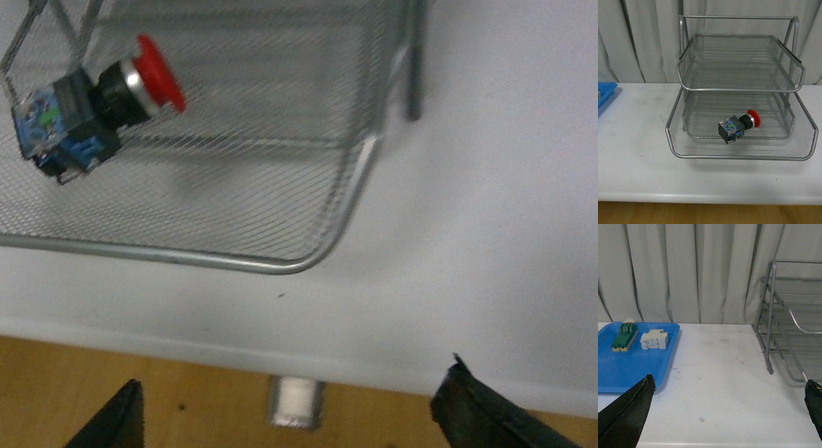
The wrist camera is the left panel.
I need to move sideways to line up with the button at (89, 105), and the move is 8 centimetres to the left.
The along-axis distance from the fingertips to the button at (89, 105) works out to 15 centimetres.
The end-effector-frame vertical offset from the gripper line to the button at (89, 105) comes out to 3 centimetres up.
